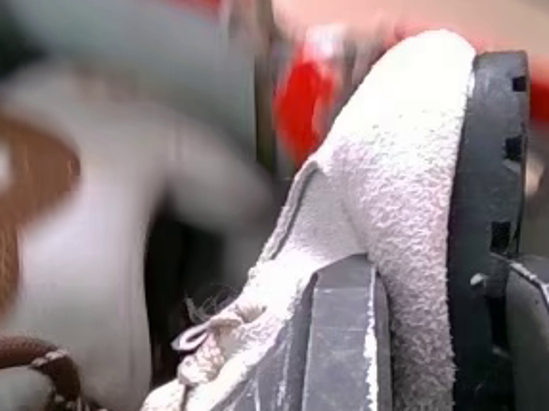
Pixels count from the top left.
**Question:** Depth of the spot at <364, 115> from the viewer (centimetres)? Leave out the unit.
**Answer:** 10.7

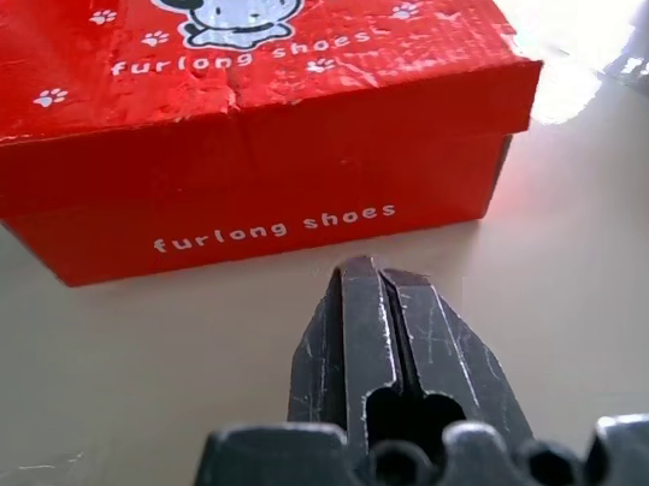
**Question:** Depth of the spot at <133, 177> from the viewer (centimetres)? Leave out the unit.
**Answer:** 14.7

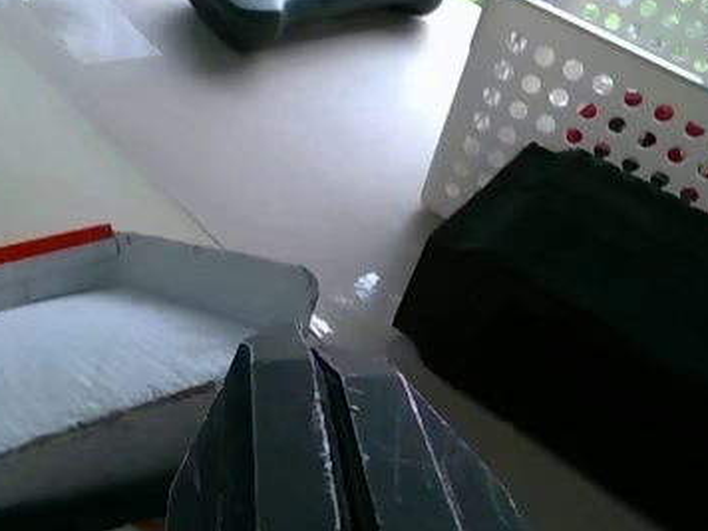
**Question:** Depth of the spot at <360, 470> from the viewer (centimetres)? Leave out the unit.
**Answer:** 6.9

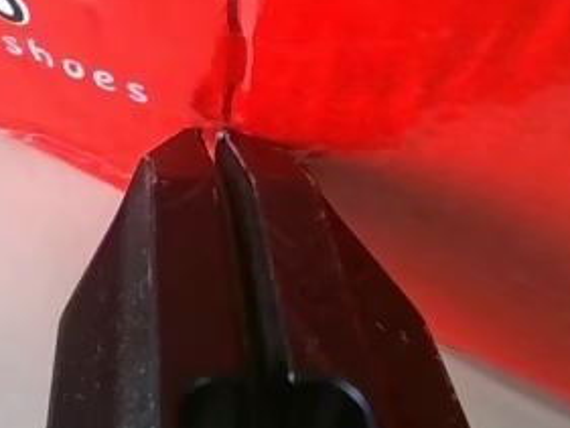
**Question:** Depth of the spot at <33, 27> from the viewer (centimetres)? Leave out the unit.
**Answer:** 9.5

